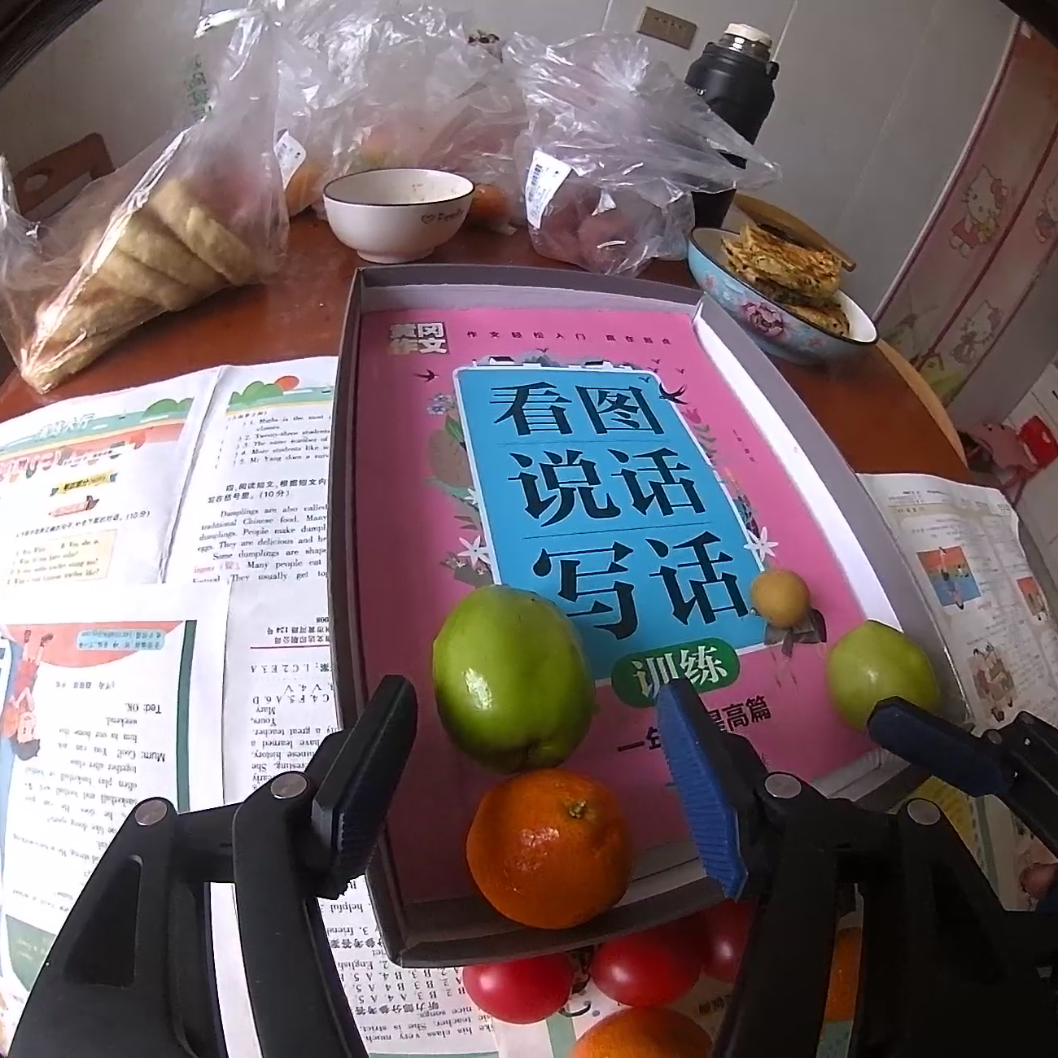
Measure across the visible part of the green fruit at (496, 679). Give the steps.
Physical size ≈ 4.0 cm
Edges: (434, 691), (586, 664)
Apparent size = √((586 - 434)² + (691 - 664)²) = 154 px
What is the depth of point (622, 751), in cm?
15.0
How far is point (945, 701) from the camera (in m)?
0.158
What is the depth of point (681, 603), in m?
0.187
